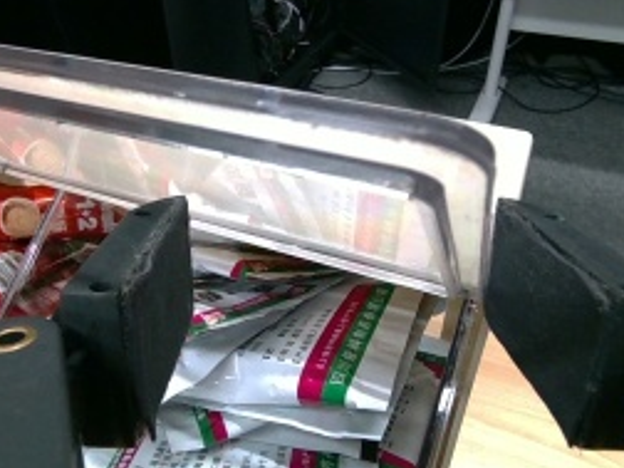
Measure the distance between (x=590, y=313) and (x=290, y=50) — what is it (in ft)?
6.346

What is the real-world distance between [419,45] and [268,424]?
166.9cm

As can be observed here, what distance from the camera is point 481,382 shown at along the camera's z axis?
1.244ft

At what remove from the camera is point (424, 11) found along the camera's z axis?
1568 millimetres

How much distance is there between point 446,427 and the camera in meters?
0.126

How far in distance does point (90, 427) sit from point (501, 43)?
6.005 ft

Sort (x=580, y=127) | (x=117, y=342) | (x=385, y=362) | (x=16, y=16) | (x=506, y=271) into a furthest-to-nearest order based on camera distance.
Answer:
(x=580, y=127), (x=16, y=16), (x=385, y=362), (x=506, y=271), (x=117, y=342)

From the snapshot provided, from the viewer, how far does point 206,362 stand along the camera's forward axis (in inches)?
5.80

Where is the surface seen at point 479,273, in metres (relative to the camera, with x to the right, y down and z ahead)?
(0.031, 0.007, 0.100)

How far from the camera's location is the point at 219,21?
1.315m

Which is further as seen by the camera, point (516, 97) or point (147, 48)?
point (516, 97)

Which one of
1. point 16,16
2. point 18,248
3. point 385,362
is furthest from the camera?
point 16,16

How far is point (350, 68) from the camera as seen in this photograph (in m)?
2.071

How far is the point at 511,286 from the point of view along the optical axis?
0.301ft

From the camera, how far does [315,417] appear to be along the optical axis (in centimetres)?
14.1

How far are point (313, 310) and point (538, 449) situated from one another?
255mm

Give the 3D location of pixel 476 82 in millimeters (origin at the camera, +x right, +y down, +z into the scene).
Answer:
(593, -546, 1942)

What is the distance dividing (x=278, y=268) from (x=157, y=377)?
0.087 metres

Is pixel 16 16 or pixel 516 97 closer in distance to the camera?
pixel 16 16

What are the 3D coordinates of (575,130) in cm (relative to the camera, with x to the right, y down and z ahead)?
(82.9, -32.8, 170.4)

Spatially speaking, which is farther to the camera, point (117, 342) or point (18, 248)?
point (18, 248)

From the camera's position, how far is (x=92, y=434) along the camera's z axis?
7.3 centimetres

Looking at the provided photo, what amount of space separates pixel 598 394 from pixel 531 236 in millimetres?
25
